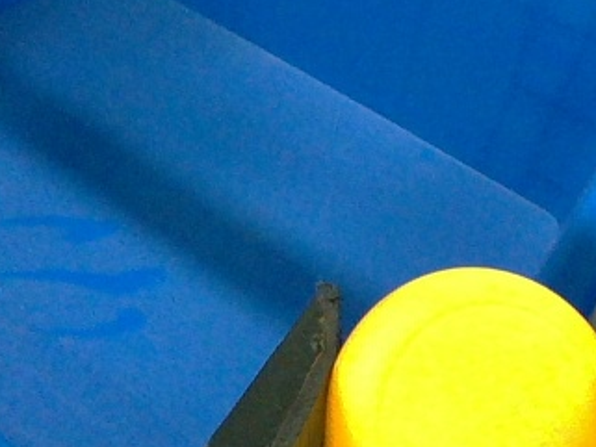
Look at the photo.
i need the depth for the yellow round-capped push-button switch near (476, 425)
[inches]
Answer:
approximately 3.1 in
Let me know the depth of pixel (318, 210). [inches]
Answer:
approximately 17.5 in
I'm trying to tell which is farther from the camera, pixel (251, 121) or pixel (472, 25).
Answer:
pixel (251, 121)
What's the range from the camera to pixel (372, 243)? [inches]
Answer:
approximately 16.9 in
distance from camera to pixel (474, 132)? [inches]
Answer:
approximately 17.2 in
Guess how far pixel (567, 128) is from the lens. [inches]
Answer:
approximately 15.5 in
